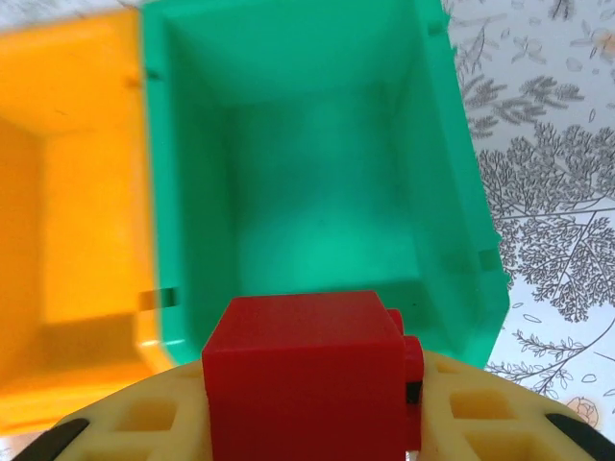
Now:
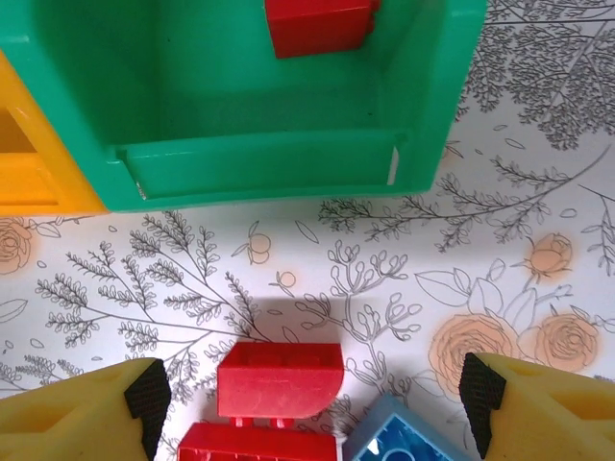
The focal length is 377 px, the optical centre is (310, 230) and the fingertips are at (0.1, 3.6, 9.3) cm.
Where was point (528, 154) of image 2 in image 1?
[544, 327]
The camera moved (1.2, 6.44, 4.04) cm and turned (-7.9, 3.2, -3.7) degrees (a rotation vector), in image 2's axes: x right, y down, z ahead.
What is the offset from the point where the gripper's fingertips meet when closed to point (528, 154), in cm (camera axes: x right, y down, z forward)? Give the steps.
Match in image 1: (544, 327)
Lens distortion: small
Corrected for the turn = (544, 327) rotated by (7.9, -3.2, 3.7) degrees = (505, 284)
Shift in y = 284 − 154 = 130 px
Pixels from centre = 284 − 230 = 54 px
Depth = (focal length × move down − pixels from centre × move ahead) ÷ shift = (377 × 6.44 − 54 × 4.04) ÷ 130 = (2427.88 − 218.16) ÷ 130 = 2209.72 ÷ 130 = 17.0 cm
Right of the camera ≈ 10.0 cm
Down from the camera ≈ -3.5 cm
Offset = (right, down, depth) − fingertips = (10.0, -3.5, 17.0) − (0.1, 3.6, 9.3) = (9.9, -7.1, 7.7) cm
Between the fingers? no
